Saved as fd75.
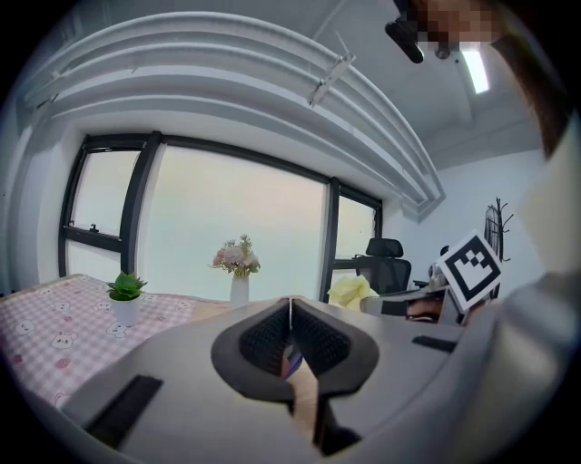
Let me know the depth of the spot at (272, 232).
115.0 centimeters.
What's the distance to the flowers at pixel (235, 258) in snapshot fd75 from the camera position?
43.0 centimeters.
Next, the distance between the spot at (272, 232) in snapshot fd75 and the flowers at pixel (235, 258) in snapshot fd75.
72.6 centimeters.
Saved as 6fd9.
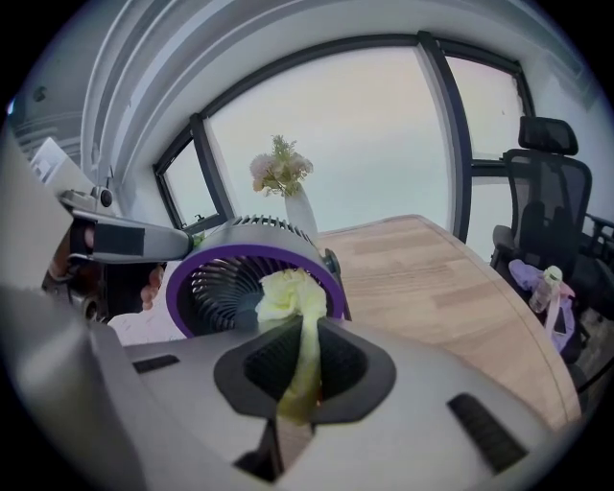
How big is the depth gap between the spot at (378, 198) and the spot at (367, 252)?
47.6 centimeters.
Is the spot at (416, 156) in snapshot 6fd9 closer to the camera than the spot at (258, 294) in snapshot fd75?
Yes.
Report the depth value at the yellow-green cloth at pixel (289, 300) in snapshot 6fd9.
8.9 centimeters.
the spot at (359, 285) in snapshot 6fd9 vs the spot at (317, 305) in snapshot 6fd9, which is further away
The spot at (359, 285) in snapshot 6fd9.
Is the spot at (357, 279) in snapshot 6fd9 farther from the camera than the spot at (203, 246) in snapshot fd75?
No.
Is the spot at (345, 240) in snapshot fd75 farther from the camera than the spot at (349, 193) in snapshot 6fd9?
Yes.
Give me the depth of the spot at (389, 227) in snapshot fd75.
163.0 centimeters.
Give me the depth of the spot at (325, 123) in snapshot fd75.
92.9 centimeters.
